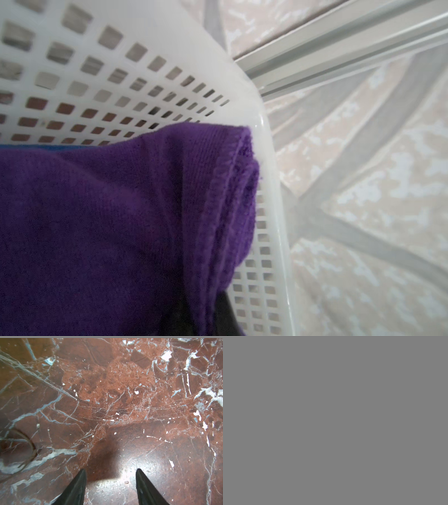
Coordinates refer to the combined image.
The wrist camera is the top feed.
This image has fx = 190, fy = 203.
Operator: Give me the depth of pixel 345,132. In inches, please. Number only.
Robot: 6.4
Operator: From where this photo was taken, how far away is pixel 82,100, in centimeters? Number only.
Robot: 8.1
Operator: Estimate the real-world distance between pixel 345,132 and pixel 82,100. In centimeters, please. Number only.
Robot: 18.1
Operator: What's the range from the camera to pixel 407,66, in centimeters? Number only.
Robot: 14.7
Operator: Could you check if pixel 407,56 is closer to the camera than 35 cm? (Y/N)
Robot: Y
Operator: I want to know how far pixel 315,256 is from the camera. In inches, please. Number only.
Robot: 6.8
